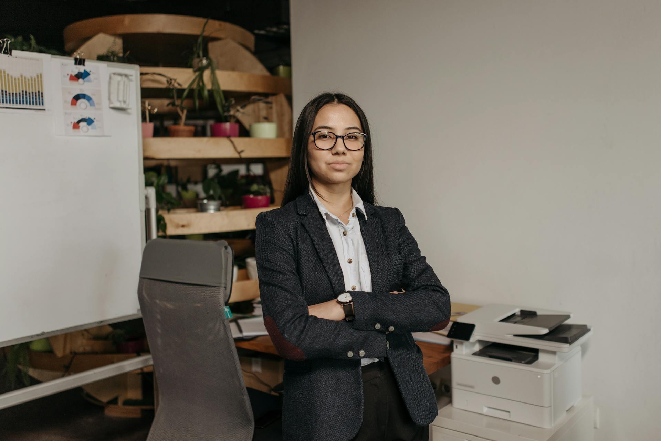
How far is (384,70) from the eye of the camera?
2.81 metres

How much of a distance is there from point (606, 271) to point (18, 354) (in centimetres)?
284

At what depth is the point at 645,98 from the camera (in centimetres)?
207

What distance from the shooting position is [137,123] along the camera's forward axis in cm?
249

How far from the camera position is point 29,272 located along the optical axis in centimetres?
216

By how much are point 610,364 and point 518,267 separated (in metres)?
0.53

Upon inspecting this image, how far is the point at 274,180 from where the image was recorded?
3430 mm

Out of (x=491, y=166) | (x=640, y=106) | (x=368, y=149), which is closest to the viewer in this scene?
(x=368, y=149)

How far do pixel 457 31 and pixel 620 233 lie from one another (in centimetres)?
114

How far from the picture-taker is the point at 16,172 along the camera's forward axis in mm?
2115

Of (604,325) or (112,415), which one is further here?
(112,415)

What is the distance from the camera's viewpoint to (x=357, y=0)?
2.88 m

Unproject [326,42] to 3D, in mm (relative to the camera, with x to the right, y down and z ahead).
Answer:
(-24, -990, 3039)

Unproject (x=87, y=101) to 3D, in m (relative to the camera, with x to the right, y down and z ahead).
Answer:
(-1.02, -0.50, 2.30)

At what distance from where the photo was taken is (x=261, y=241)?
1461mm

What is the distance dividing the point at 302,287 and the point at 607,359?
4.88 ft

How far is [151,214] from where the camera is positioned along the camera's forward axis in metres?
2.58

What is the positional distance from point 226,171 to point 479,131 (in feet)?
7.17

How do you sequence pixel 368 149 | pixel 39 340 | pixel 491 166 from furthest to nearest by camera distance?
pixel 39 340 > pixel 491 166 > pixel 368 149

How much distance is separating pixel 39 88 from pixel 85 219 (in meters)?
0.56

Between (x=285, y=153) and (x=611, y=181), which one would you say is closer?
(x=611, y=181)

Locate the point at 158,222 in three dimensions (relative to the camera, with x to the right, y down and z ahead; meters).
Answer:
(-0.89, 0.01, 2.83)
